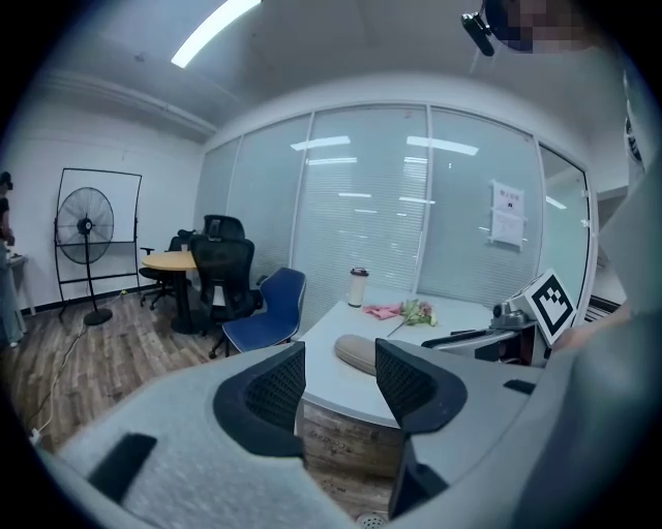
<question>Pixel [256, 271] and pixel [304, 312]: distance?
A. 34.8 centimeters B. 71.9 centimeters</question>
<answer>B.</answer>
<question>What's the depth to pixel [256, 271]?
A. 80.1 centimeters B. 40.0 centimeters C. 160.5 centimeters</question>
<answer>C.</answer>
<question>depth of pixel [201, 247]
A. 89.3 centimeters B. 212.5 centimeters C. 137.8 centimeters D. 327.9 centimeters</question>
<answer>A.</answer>
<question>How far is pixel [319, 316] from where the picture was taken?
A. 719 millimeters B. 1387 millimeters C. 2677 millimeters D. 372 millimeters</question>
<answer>B.</answer>
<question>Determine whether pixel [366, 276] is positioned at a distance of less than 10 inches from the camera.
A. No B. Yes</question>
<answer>A.</answer>
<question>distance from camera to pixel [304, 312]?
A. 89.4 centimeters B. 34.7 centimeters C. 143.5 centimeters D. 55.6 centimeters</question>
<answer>C.</answer>
